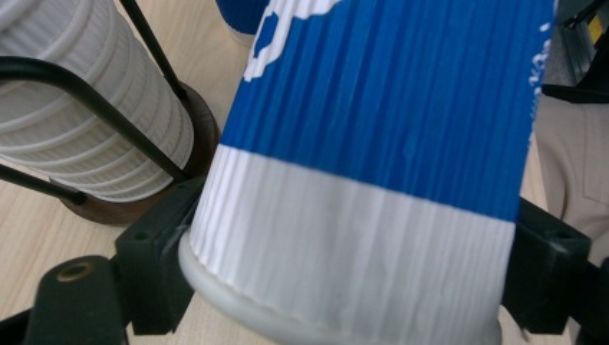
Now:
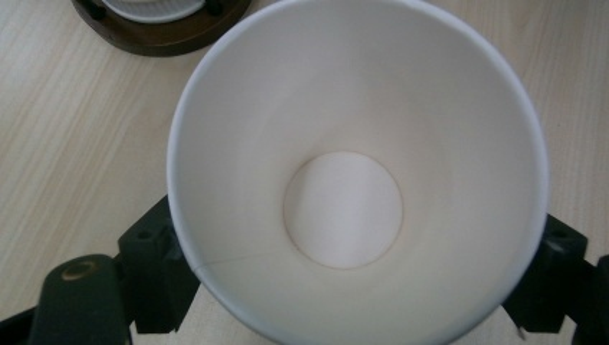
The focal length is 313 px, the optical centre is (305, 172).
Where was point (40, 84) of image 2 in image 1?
[26, 270]
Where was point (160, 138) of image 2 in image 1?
hidden
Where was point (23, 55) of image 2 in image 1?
[8, 244]
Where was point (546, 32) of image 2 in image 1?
hidden
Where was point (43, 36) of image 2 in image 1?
[27, 222]
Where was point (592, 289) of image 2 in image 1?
on the gripper
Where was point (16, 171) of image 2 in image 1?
out of view
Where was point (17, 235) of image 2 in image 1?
out of view
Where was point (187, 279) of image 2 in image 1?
on the gripper
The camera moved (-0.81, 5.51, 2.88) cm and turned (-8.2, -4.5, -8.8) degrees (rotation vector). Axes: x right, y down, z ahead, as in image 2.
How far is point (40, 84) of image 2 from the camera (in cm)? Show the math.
In image 1: (26, 270)
Lens distortion: small
With the camera's turn undone = (26, 270) rotated by (8.2, 4.5, 8.8) degrees = (66, 180)
Parallax in y = 180 - 84 = 96 px
Pixels from centre = 180 - 172 = 8 px
Depth = (focal length · move down - pixels from centre · move ahead) / parallax = (313 · 5.51 - 8 · 2.88) / 96 = (1724.63 - 23.04) / 96 = 1701.59 / 96 = 17.7 cm
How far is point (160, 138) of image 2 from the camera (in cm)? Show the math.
In image 1: hidden, so can't triangulate
Depth ≈ 16.4 cm
